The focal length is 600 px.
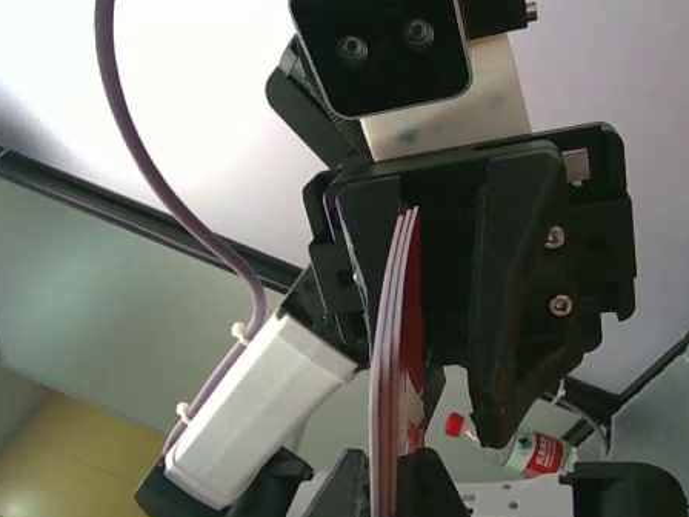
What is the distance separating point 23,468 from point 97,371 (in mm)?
2539

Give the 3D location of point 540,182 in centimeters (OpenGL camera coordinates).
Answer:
(5.0, 1.9, -15.0)

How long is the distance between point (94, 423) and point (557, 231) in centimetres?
376.9

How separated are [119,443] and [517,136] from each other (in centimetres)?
367.8

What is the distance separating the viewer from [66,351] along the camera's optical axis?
4.644 feet

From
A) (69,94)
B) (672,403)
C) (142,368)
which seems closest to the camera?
(672,403)

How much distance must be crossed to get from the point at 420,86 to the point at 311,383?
0.677ft

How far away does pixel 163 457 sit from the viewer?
411 mm

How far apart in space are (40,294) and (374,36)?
1291 millimetres

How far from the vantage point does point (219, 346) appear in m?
1.120

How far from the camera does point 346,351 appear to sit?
315 mm

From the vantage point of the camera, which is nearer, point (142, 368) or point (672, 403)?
point (672, 403)

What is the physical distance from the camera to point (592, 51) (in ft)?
1.536

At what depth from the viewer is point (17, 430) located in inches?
134.45

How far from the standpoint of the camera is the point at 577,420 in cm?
77.4

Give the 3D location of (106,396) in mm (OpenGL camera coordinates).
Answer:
(-582, -339, -1509)

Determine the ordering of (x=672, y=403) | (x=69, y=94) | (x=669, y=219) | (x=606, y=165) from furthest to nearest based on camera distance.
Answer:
1. (x=69, y=94)
2. (x=672, y=403)
3. (x=669, y=219)
4. (x=606, y=165)

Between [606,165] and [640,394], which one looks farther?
[640,394]

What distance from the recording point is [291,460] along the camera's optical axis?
43.9 cm

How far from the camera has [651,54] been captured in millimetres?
453

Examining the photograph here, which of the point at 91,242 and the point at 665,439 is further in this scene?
the point at 91,242

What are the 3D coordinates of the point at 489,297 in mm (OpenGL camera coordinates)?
(32, -9, -130)

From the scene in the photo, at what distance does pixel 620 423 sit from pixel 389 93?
0.659 metres
